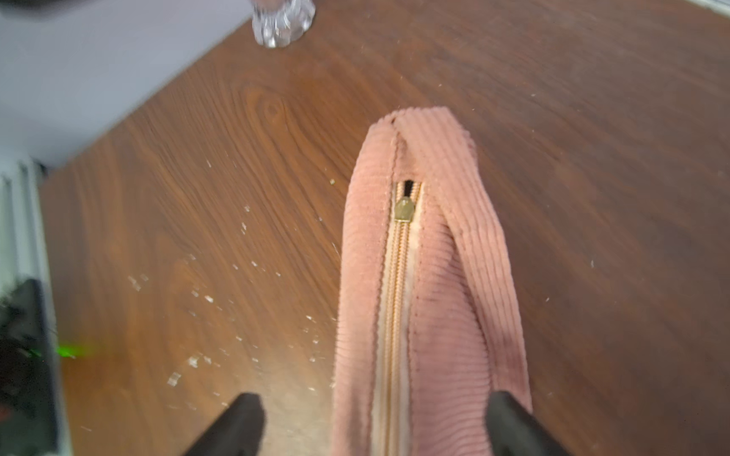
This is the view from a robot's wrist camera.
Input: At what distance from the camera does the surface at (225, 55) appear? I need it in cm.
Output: 42.0 cm
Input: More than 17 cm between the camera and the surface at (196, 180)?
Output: Yep
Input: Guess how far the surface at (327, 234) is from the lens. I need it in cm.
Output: 26.7 cm
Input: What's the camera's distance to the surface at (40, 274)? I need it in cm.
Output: 34.0 cm
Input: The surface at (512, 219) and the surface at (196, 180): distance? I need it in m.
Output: 0.335 m
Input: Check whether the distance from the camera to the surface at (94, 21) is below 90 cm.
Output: Yep
